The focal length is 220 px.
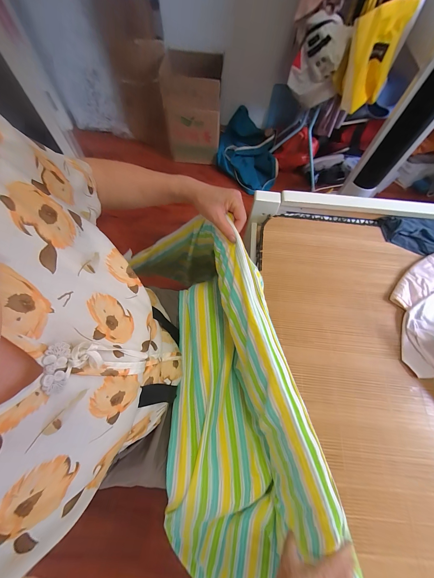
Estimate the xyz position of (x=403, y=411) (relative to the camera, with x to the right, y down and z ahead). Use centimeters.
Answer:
(51.0, 33.7, 60.0)

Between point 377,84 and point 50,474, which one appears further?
point 377,84

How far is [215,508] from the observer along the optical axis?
1.458ft

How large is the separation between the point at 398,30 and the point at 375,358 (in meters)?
1.333

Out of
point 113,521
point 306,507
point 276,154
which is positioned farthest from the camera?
point 276,154

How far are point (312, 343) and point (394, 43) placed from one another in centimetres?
126.5

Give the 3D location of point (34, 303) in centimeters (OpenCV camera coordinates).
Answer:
(-16.2, 1.3, 19.4)

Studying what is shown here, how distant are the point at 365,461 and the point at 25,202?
2.750ft

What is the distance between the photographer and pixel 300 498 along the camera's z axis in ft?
1.220

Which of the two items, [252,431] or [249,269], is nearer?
[249,269]

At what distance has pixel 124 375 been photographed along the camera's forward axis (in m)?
0.285

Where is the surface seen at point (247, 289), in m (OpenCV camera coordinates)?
(0.054, 0.002, 0.389)

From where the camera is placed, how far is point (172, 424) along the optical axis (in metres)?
0.458

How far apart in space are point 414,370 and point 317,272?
0.391 meters

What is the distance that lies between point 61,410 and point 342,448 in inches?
25.80

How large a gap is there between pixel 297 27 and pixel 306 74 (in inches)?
6.61

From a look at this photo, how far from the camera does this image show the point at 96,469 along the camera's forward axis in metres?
0.261

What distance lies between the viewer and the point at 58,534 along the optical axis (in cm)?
21.7

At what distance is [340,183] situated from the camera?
143.4 cm

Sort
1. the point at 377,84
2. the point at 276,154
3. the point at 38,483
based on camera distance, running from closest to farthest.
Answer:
the point at 38,483 → the point at 377,84 → the point at 276,154

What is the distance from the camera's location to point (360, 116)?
1.313 metres

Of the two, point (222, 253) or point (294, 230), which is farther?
point (294, 230)

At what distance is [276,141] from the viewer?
1.412 meters
